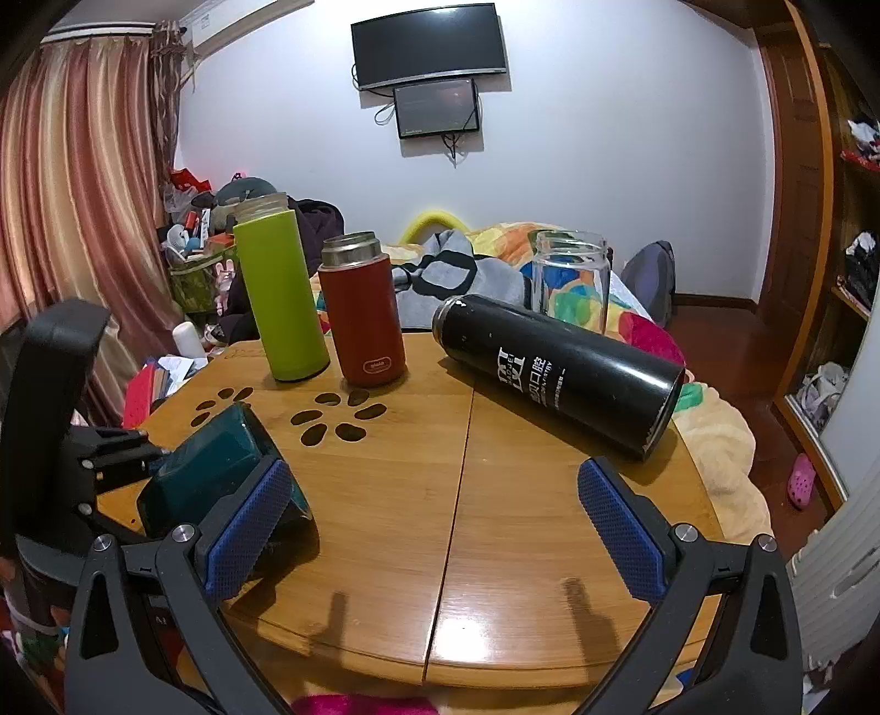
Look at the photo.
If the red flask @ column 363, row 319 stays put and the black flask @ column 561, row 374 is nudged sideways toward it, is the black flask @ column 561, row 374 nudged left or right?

left

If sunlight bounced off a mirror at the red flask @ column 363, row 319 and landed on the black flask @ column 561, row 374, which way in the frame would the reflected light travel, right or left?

right

